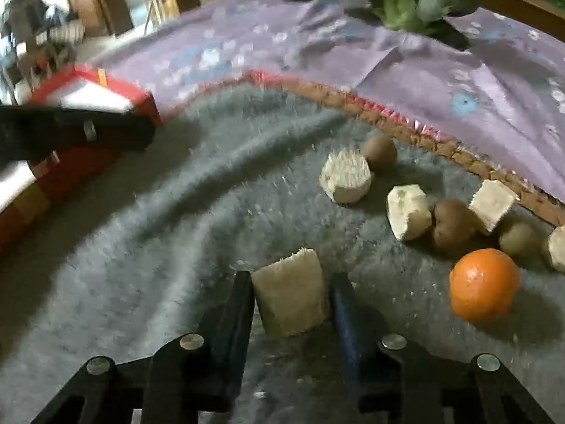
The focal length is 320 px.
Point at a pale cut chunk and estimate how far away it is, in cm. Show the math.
Location: (291, 300)
Edges: (281, 259), (303, 332)
Span in the image = √((303 - 281)² + (332 - 259)²) = 76 px
Physical span ≈ 2.9 cm
Distance from the camera = focal length · physical span / span in the image = 320 · 2.9 / 76 = 12.2 cm
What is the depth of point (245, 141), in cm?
21.3
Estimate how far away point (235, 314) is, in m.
0.093
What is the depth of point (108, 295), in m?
0.145
